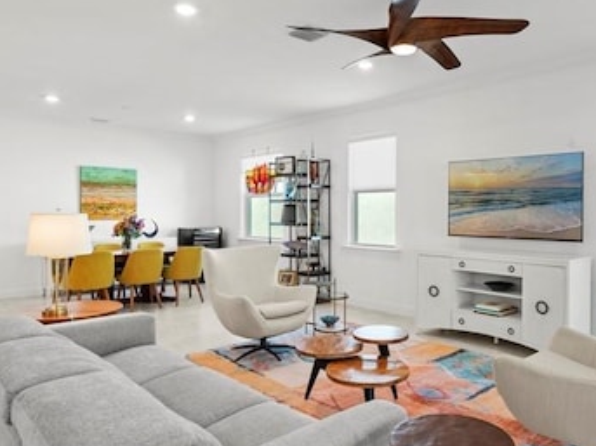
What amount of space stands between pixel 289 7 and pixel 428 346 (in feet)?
9.93

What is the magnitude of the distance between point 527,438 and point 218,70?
4.11m

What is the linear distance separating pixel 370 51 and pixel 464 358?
8.95ft

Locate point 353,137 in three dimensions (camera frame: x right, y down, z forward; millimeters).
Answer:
(755, -1111, 6362)

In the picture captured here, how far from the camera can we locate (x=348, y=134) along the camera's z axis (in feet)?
21.1

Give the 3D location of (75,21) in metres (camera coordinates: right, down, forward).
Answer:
(-1.60, -1.48, 3.84)

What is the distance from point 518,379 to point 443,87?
369cm

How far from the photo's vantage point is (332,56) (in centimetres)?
437

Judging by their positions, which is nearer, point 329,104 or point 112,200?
point 329,104

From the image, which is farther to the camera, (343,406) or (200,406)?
(343,406)

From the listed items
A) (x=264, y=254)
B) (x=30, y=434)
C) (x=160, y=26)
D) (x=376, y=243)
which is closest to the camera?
(x=30, y=434)

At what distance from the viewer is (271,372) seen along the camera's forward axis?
150 inches

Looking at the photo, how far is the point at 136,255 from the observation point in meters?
6.27

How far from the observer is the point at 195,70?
16.3ft

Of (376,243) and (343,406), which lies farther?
(376,243)

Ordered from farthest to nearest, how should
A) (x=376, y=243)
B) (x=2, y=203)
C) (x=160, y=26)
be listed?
(x=2, y=203)
(x=376, y=243)
(x=160, y=26)

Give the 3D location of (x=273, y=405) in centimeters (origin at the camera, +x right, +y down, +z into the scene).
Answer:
(-9, 77, 211)

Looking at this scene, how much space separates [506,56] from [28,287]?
23.6 ft

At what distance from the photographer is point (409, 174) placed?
564 cm

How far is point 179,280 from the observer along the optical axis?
6923 millimetres

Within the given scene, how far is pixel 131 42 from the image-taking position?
4233mm

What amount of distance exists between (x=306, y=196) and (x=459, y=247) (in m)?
2.46

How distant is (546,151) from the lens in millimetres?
4320
